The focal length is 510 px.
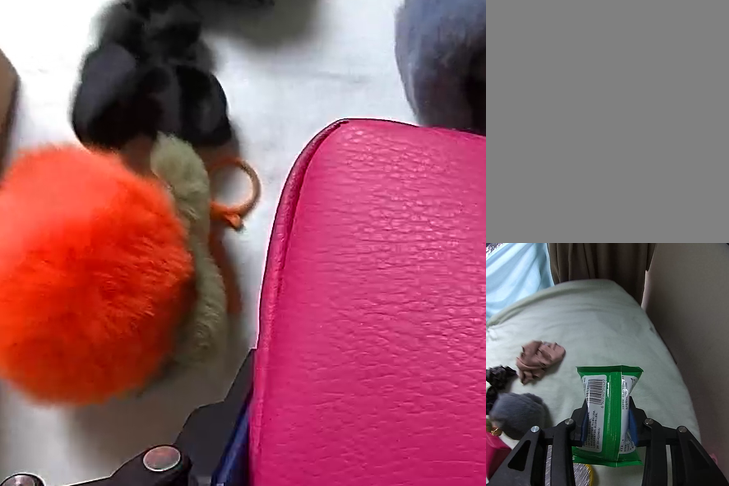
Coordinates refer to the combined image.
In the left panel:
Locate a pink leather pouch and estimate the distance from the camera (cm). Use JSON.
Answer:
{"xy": [422, 358], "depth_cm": 7.3}

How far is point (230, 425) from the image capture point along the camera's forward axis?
0.090 metres

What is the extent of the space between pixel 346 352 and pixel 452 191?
0.032 m

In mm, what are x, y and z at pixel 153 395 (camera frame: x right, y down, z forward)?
(-29, 45, 149)

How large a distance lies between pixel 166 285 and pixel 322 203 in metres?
0.050

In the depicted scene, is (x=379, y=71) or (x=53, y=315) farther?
(x=379, y=71)

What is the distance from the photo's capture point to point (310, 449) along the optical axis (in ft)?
0.254

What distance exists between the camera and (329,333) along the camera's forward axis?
0.263 ft

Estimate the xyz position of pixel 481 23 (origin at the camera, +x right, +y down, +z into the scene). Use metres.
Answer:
(0.056, -0.055, 0.105)

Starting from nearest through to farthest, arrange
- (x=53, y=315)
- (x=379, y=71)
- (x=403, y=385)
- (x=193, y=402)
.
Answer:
(x=403, y=385) < (x=53, y=315) < (x=193, y=402) < (x=379, y=71)

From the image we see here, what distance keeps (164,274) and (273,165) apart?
0.062 m

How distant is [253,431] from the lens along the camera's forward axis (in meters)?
0.085

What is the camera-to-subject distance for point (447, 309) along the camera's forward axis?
74 millimetres

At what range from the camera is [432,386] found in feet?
0.236

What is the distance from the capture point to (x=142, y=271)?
116 millimetres

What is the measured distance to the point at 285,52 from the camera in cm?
17.9

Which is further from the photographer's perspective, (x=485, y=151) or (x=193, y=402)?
(x=193, y=402)

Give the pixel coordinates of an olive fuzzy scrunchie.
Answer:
(204, 243)

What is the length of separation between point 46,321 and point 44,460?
0.225 ft
